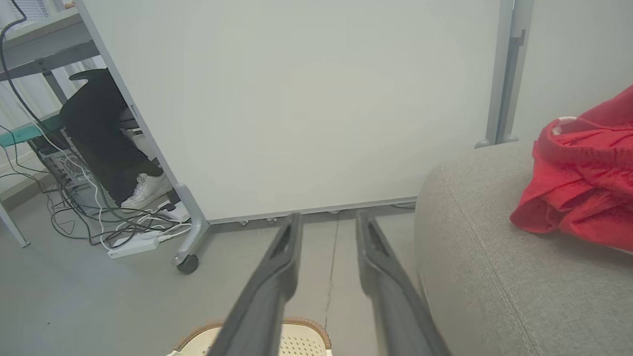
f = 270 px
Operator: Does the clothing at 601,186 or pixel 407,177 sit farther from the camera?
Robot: That would be pixel 407,177.
